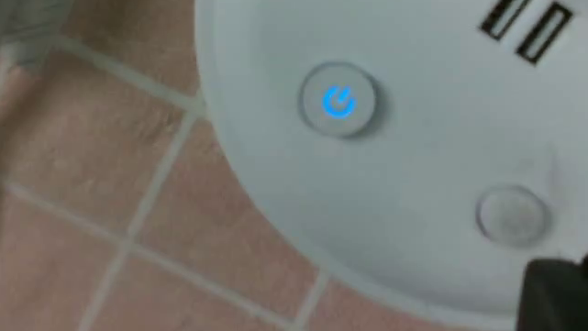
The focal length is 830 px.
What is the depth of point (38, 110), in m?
0.21
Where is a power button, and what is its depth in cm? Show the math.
Location: (338, 93)
Edge pixels: (338, 62), (338, 137)
Size in pixels = 137 - 62 = 75 px
Actual size ≈ 1.5 cm
Depth = focal length · actual size / size in pixels = 830 · 1.5 / 75 = 16.6 cm
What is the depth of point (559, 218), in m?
0.17
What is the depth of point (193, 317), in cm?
20.9
